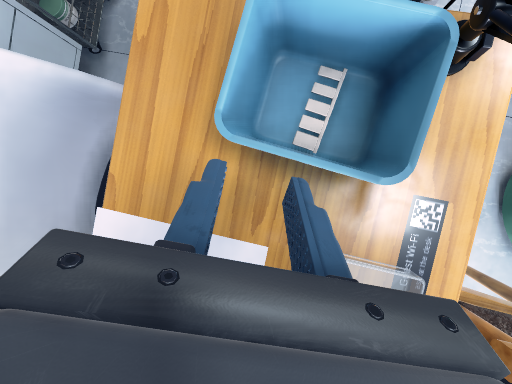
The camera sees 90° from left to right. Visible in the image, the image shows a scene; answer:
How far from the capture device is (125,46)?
1076mm

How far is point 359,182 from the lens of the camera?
0.265 meters

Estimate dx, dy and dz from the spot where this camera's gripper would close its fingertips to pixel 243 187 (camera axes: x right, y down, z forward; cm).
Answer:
(-1.4, 0.0, 12.6)

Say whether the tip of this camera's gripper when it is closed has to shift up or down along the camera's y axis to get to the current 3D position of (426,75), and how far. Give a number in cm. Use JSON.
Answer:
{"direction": "up", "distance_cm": 8.4}

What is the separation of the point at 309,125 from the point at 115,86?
1.405ft

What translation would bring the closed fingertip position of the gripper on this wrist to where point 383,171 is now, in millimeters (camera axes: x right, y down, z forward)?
(103, -11, 53)

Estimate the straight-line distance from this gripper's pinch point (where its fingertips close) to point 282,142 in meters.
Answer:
0.128

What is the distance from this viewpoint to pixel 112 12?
3.538 feet

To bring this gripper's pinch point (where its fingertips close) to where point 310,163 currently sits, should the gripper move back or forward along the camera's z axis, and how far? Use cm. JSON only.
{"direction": "forward", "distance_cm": 4.1}

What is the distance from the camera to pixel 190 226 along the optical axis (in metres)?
0.091

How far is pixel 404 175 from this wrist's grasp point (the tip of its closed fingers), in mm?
114

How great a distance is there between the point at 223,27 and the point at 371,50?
155 mm

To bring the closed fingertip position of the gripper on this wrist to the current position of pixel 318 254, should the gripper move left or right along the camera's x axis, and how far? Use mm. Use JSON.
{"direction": "right", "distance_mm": 24}

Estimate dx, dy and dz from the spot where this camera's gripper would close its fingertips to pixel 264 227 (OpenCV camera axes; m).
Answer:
(0.009, 0.044, 0.125)

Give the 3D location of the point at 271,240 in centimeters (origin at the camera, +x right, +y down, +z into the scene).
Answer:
(1.7, 5.3, 27.7)

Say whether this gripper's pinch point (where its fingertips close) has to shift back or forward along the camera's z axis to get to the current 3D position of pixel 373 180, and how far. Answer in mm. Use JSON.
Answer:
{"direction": "forward", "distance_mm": 36}

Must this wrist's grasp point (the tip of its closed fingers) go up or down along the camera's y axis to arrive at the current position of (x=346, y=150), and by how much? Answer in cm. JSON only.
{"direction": "up", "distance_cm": 3.7}

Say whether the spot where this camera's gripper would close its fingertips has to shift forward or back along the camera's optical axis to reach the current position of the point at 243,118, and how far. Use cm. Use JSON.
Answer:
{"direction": "forward", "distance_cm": 9.2}

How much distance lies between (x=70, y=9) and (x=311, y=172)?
1117 mm

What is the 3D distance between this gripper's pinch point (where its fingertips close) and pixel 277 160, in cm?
12.6
